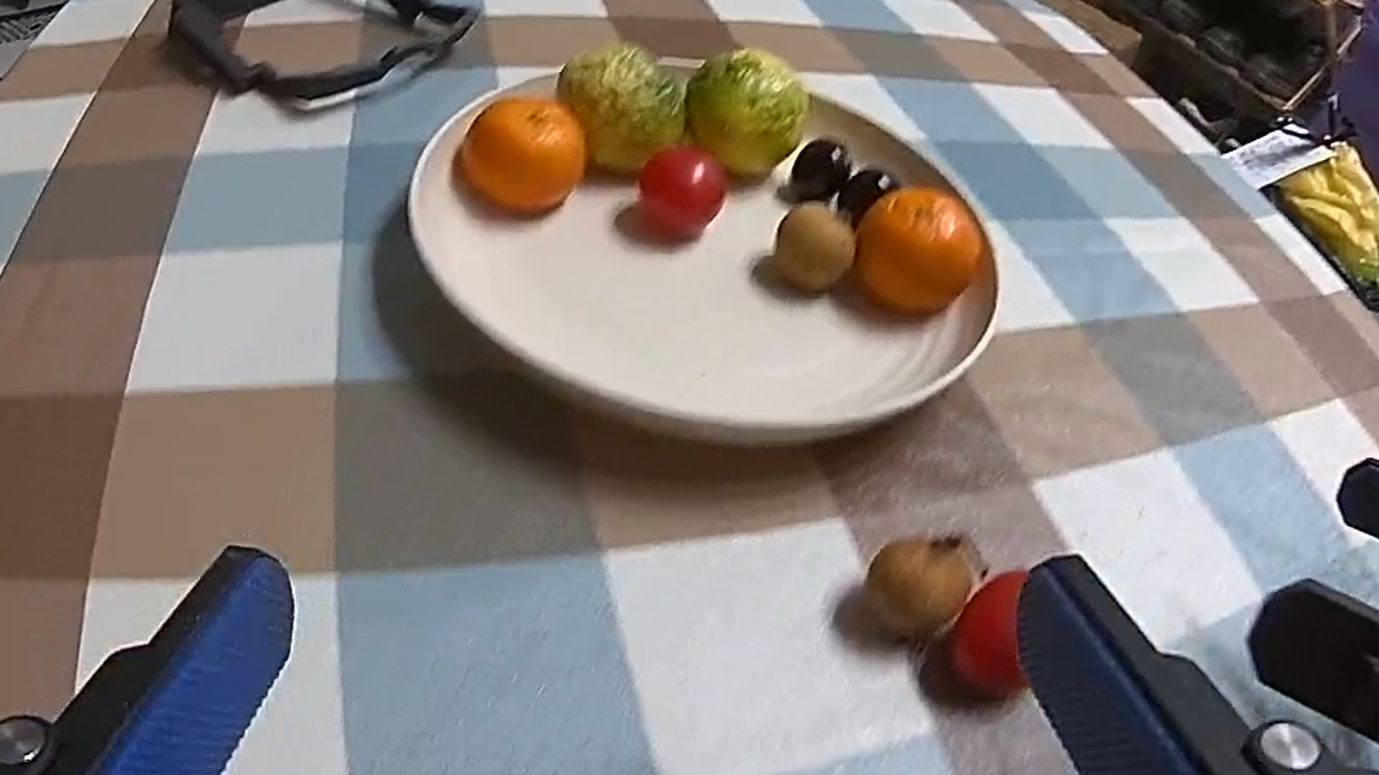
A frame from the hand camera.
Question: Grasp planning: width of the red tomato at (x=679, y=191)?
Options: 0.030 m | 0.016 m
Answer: 0.030 m

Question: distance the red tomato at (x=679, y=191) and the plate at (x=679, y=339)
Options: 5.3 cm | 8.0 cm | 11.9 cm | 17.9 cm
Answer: 5.3 cm

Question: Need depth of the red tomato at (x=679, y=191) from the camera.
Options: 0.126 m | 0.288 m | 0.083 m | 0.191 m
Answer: 0.288 m

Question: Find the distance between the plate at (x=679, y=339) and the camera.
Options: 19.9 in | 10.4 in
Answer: 10.4 in

